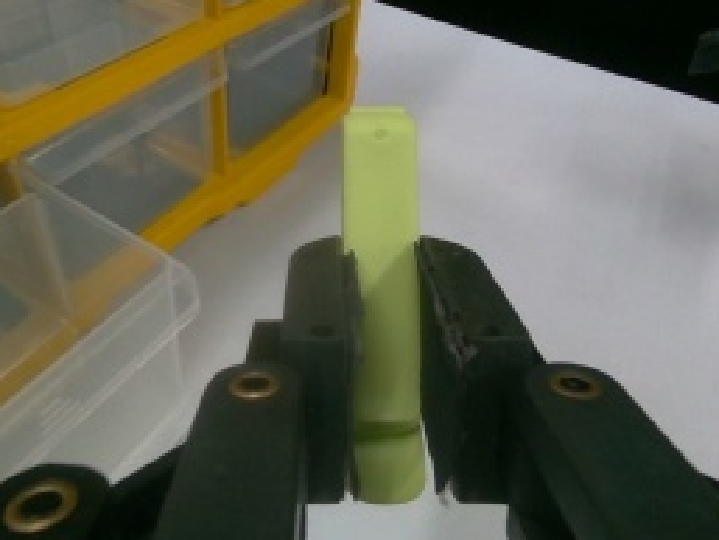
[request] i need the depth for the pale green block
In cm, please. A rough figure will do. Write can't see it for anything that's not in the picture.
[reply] The pale green block sits about 9 cm away.
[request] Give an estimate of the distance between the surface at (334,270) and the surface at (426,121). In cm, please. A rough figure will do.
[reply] Somewhere around 40 cm.
